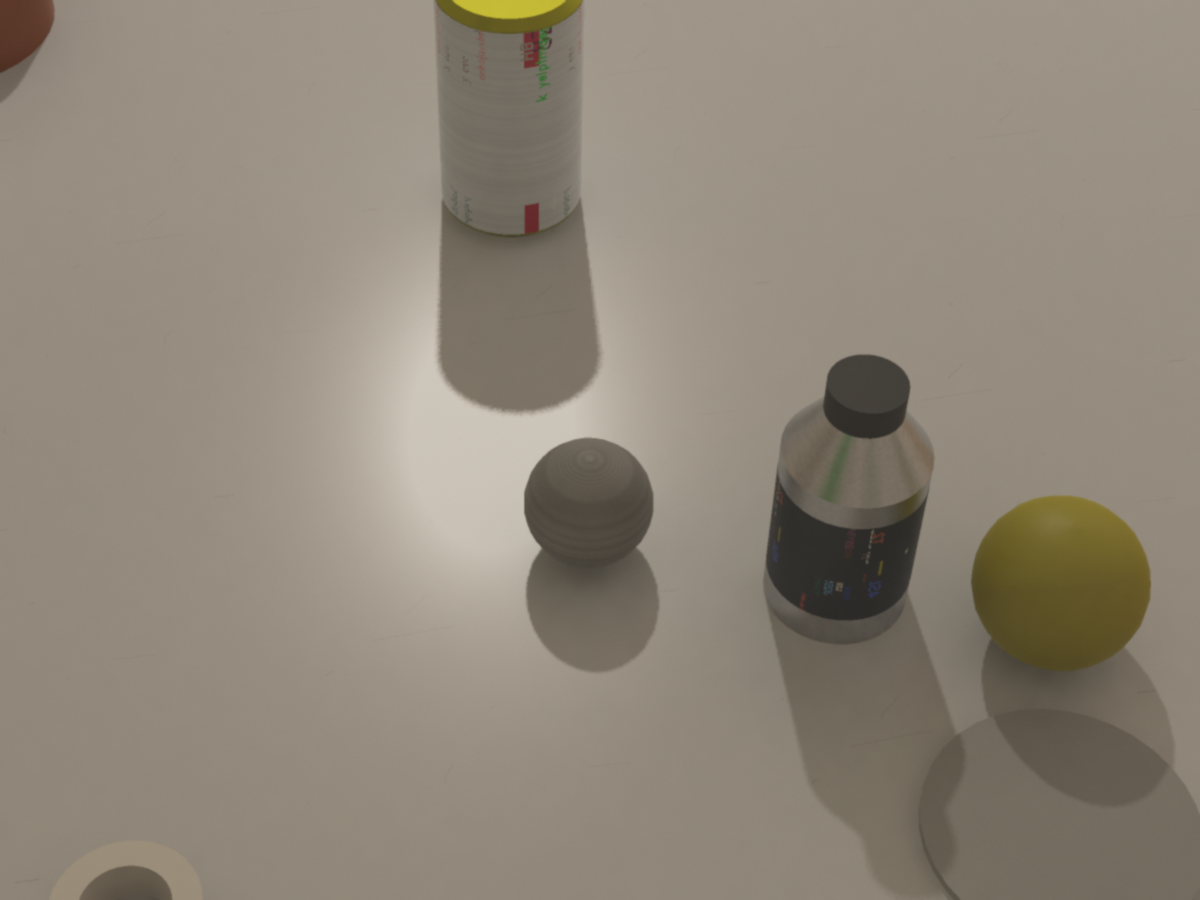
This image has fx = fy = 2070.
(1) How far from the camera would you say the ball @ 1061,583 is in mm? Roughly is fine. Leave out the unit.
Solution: 754
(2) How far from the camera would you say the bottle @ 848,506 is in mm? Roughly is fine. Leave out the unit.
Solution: 748
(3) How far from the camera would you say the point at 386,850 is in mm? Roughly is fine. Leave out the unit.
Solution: 738
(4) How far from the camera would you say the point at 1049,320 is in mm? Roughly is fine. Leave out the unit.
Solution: 935
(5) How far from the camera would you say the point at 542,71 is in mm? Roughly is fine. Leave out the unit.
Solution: 896
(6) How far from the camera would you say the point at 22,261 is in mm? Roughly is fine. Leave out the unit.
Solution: 947
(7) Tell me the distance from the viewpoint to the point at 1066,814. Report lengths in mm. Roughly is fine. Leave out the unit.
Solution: 751
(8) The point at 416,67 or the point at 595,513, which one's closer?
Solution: point at 595,513
